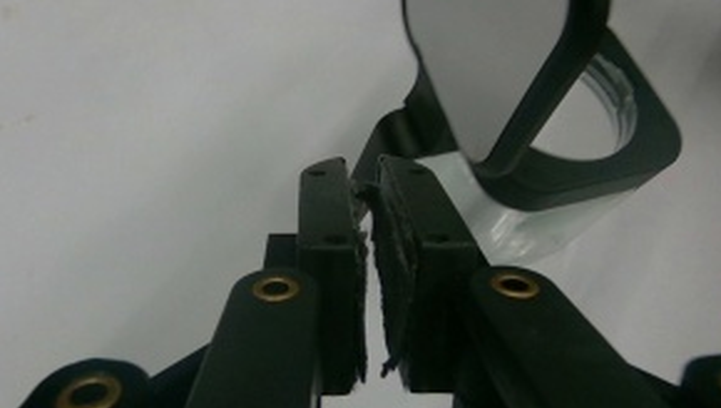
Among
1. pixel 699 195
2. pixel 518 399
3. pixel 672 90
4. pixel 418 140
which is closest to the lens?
pixel 518 399

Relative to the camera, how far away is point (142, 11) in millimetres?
284

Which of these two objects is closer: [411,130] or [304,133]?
[411,130]

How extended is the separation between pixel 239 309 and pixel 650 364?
22.7 cm

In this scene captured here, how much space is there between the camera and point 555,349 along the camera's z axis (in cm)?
6.5

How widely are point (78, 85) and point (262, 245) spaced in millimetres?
122

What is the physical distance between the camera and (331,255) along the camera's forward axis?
8.4cm

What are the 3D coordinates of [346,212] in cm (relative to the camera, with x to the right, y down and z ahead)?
(-0.3, 0.2, 9.5)

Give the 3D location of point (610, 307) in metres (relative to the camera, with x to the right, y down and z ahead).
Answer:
(0.112, 0.047, 0.251)

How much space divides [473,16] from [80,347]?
0.178 meters

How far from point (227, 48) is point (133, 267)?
0.129 meters

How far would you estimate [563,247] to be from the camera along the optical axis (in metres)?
0.250

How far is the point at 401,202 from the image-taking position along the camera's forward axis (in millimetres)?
97

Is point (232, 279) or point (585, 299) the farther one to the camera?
point (585, 299)

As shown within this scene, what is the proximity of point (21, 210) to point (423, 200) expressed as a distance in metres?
0.194

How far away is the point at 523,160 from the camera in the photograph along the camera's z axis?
17.7 cm

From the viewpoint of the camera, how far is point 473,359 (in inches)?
3.07

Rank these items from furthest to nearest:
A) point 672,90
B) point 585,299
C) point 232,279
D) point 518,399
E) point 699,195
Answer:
point 672,90, point 699,195, point 585,299, point 232,279, point 518,399

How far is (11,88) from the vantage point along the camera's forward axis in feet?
0.801

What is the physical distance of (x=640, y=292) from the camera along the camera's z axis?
0.846 ft

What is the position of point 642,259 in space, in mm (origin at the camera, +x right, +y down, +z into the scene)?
(135, 27, 267)

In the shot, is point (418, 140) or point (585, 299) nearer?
point (418, 140)

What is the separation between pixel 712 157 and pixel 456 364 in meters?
0.292
